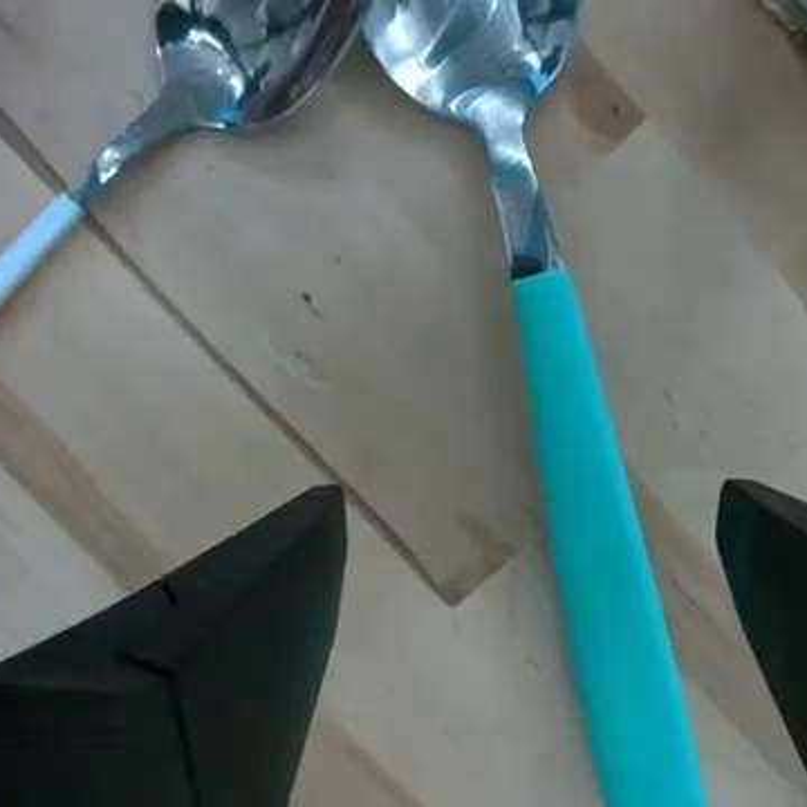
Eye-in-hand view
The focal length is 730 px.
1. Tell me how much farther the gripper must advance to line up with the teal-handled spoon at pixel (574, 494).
Approximately 0.7 inches.
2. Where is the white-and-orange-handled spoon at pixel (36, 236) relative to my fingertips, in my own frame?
3.5 inches to the left, 1.5 inches up and 1.4 inches forward.
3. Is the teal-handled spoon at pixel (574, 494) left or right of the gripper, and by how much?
Probably 0.2 inches to the right.
